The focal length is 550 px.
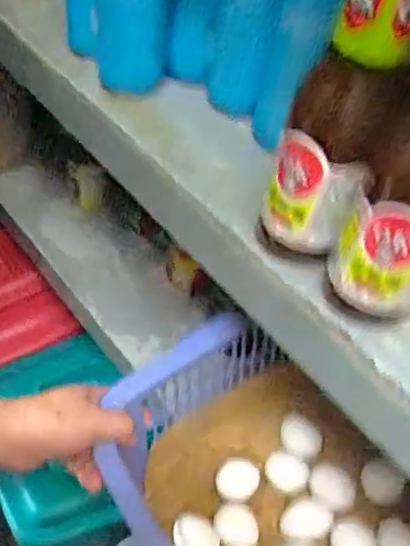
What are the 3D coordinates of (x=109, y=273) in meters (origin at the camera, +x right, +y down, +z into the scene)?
(-0.143, 0.005, 0.831)

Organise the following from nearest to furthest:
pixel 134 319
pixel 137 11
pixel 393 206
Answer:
pixel 393 206, pixel 137 11, pixel 134 319

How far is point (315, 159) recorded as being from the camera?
0.34m

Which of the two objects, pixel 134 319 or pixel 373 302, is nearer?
pixel 373 302

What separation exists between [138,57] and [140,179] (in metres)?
0.15

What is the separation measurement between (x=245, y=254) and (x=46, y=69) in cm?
26.5

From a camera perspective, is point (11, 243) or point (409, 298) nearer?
point (409, 298)

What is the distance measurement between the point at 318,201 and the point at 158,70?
0.912 feet

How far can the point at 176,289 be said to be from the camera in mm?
798

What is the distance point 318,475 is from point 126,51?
1.481ft

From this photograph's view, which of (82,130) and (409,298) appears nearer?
(409,298)

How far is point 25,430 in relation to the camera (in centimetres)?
39.1

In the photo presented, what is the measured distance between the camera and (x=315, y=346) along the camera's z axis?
1.291 feet

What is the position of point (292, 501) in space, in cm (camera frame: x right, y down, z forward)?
(9.3, 24.0, 56.1)

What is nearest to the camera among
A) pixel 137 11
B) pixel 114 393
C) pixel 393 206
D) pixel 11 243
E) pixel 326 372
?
pixel 393 206

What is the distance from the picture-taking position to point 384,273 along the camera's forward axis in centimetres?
33.4

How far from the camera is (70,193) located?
33.77 inches

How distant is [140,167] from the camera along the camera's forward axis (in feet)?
1.53

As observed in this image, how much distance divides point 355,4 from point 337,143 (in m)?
0.07

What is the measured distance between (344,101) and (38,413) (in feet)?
0.93

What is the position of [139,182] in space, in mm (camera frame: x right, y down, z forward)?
(-56, -68, 478)

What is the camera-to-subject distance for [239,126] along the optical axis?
1.637 ft

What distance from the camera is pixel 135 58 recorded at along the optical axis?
0.56 m
